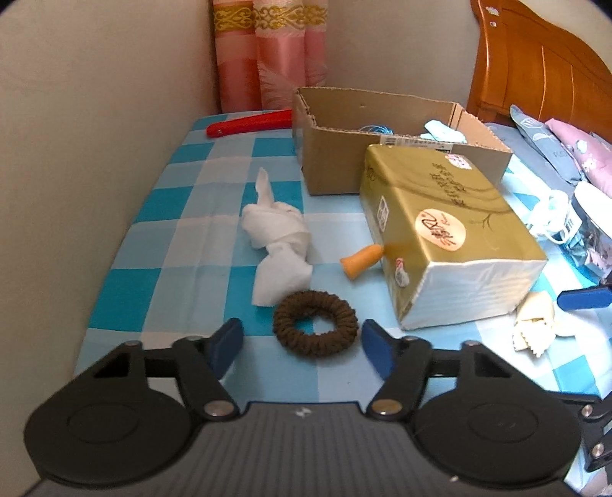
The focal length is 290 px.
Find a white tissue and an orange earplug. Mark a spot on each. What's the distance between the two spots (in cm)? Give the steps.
White tissue: at (277, 226), depth ≈ 18.4 cm
Orange earplug: at (354, 264), depth ≈ 18.3 cm
Gap across the image ≈ 5.5 cm
Depth gap = 18.4 − 18.3 = 0.1 cm
Total distance = √(gap across the image² + depth gap²) = √(5.5² + 0.1²) = 5.5 cm
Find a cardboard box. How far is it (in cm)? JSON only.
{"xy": [459, 259], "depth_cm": 12.5}
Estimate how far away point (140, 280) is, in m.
0.19
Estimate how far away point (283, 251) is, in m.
0.17
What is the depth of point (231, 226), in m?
0.23
